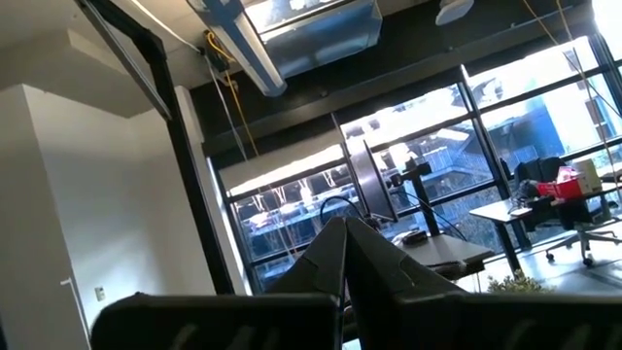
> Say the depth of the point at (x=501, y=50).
3.4m
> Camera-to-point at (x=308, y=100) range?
3.5m
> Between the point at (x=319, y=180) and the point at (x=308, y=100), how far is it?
0.9m
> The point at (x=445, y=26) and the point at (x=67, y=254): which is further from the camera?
the point at (x=445, y=26)
